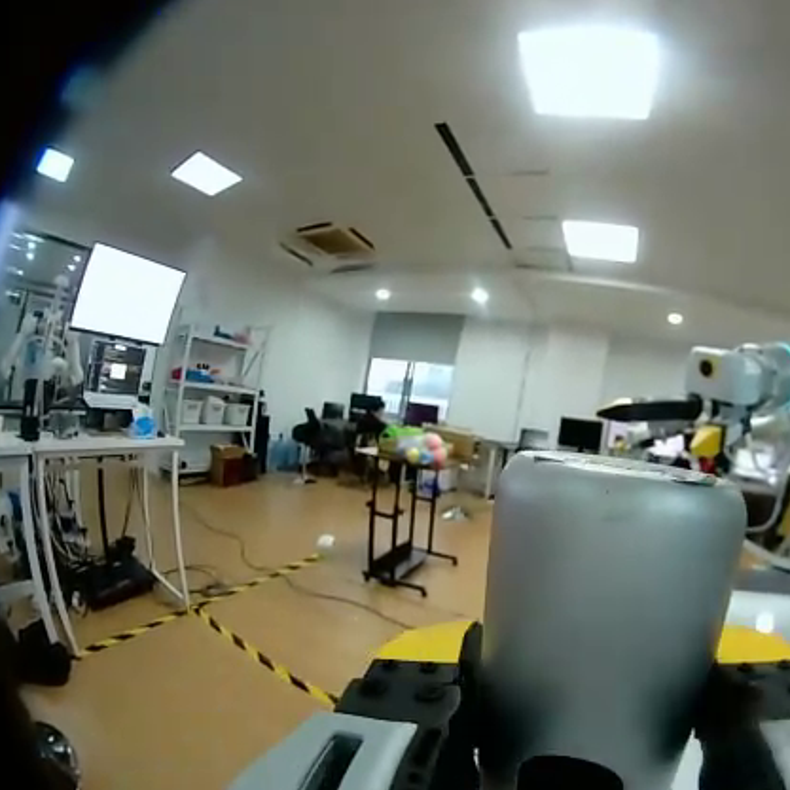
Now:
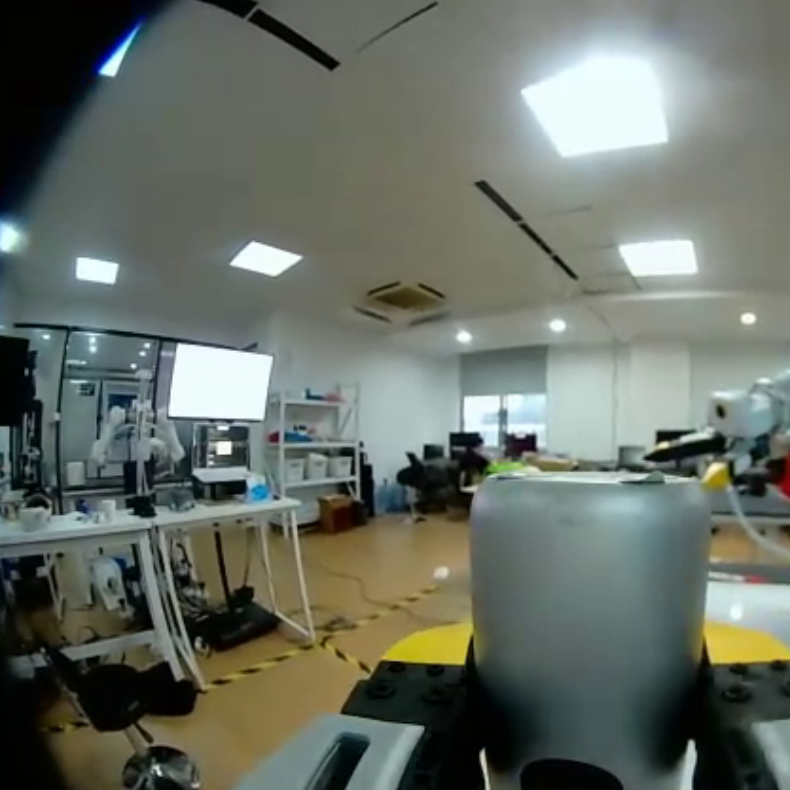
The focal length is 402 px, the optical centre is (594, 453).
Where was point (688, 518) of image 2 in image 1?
moved
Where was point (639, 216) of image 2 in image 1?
[592, 194]
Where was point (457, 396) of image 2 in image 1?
[365, 356]
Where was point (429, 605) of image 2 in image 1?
[310, 575]
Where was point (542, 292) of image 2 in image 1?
[473, 258]
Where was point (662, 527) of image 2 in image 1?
moved
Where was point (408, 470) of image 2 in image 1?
[304, 427]
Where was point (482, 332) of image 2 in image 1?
[402, 291]
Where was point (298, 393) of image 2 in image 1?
[207, 328]
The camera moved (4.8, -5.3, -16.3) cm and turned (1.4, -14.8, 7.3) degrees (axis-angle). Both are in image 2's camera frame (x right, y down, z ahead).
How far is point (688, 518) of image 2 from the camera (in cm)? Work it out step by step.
Same point in image 1: it moved, so can't triangulate
Estimated depth ≈ 7.6 cm
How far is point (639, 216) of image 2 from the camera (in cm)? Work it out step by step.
Same point in image 1: (592, 194)
Lens distortion: too large to triangulate
Estimated depth ≈ 250.6 cm
